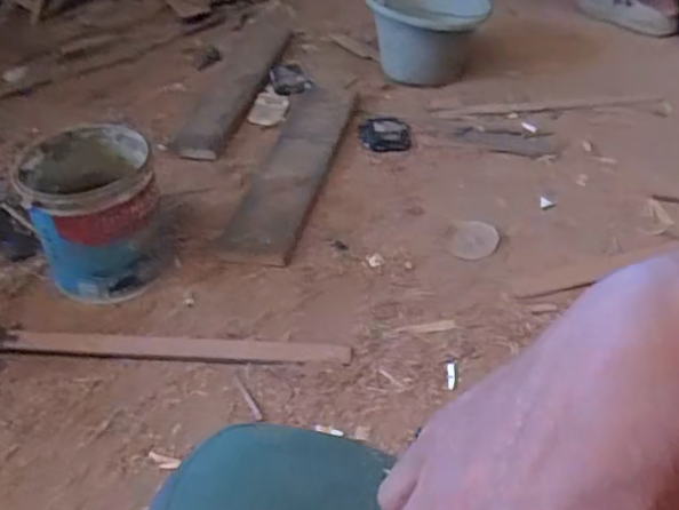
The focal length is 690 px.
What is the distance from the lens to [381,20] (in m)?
1.50

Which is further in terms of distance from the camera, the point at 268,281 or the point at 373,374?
the point at 268,281

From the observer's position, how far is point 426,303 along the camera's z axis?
99.4 cm

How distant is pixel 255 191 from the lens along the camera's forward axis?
1221 mm

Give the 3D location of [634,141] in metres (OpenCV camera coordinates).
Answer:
(0.584, -0.225, 1.361)

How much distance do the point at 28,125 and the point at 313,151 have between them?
595 millimetres

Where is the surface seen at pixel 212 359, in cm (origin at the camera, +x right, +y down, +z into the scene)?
(-17.1, 14.0, 92.2)

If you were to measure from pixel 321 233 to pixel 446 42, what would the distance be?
594mm

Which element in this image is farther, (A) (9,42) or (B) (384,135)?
(A) (9,42)

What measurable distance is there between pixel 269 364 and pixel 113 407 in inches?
8.00

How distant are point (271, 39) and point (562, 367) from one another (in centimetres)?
161.4

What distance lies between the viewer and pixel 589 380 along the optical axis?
190 mm

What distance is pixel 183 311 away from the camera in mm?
1002

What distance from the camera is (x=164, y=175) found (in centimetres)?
127.3

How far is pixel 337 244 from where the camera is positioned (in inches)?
43.55

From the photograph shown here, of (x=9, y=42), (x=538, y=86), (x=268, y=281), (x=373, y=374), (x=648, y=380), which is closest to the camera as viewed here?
(x=648, y=380)

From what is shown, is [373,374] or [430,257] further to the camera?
[430,257]

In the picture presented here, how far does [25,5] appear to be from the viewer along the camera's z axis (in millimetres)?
2064

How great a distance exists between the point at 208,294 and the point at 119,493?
324mm

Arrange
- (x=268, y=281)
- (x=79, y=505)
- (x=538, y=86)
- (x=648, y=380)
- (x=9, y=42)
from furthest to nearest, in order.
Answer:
(x=9, y=42), (x=538, y=86), (x=268, y=281), (x=79, y=505), (x=648, y=380)

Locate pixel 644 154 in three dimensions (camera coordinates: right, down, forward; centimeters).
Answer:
(58.2, -19.1, 131.4)

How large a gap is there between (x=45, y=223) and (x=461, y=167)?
73.1cm

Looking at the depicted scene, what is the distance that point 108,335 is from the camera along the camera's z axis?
3.127 feet
